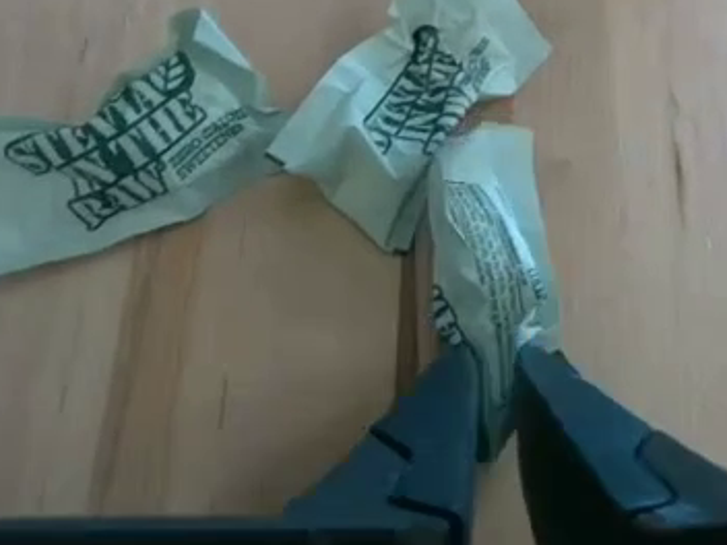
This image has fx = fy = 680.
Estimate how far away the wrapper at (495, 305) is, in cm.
11.4
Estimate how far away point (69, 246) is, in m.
0.103
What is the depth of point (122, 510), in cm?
9.5
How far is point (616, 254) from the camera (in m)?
0.126
